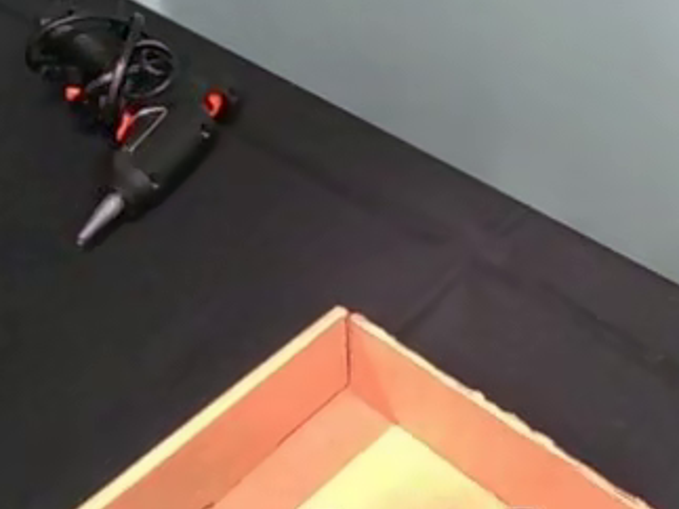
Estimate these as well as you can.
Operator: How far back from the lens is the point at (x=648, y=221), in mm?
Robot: 681 mm
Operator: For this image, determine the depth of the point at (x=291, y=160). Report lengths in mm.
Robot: 408 mm
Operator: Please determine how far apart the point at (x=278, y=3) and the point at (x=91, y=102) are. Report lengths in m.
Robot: 0.516 m
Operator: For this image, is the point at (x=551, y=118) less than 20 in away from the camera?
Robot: no
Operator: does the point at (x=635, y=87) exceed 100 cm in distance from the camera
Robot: no
